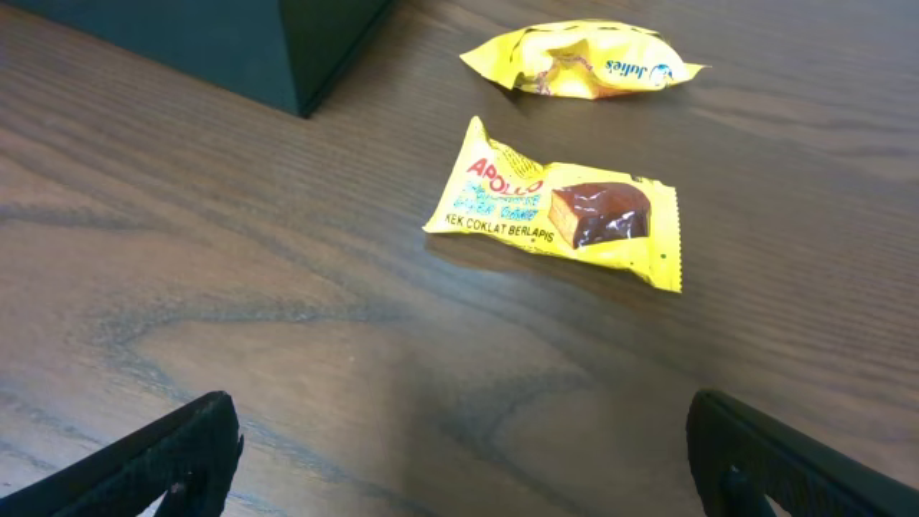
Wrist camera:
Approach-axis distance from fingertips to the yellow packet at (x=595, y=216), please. The yellow packet at (x=595, y=216) is 11.3 centimeters ahead.
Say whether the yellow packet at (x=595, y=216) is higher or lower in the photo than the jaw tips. The yellow packet at (x=595, y=216) is higher in the photo.
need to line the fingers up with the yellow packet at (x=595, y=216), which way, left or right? I'm going with right.
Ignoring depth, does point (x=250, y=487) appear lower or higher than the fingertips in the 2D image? In the 2D image, point (x=250, y=487) appears lower than the fingertips.
